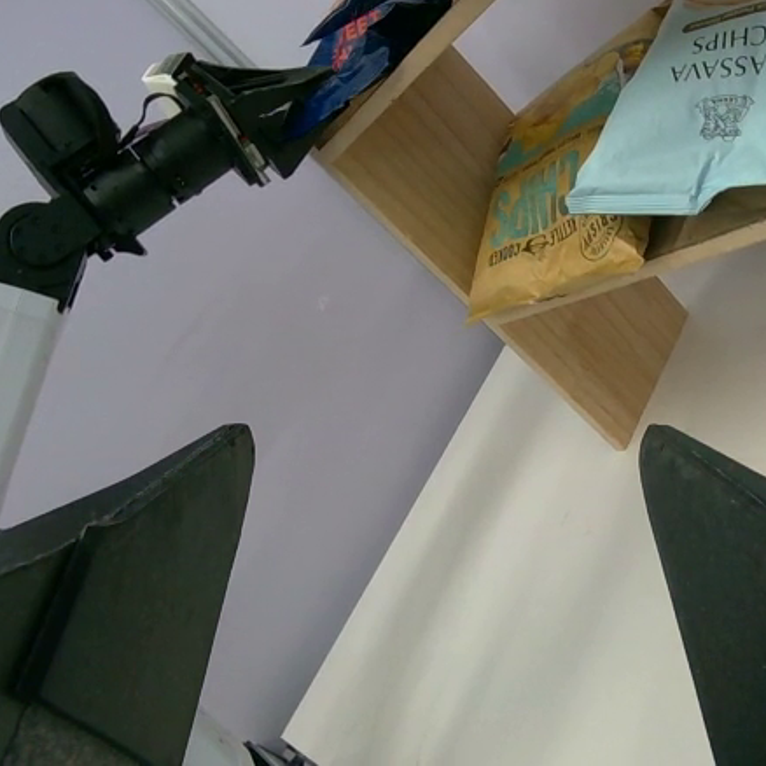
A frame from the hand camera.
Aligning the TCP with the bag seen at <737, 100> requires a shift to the right.
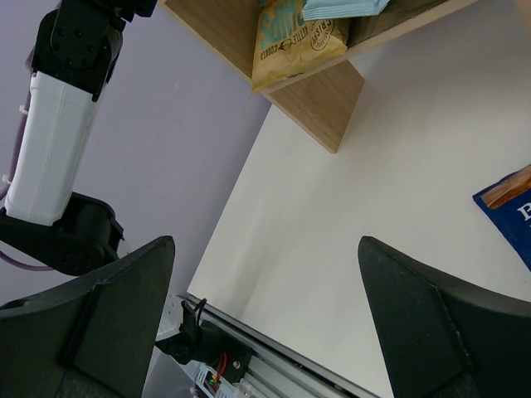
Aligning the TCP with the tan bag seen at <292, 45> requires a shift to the right.
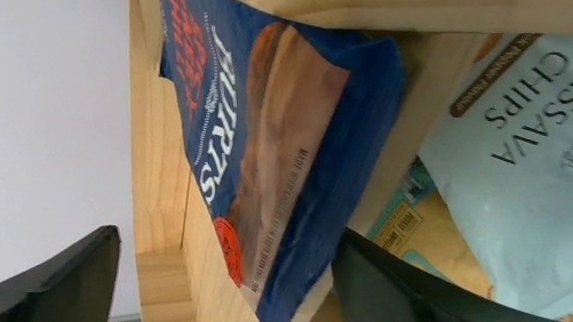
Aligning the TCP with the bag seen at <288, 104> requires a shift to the right.
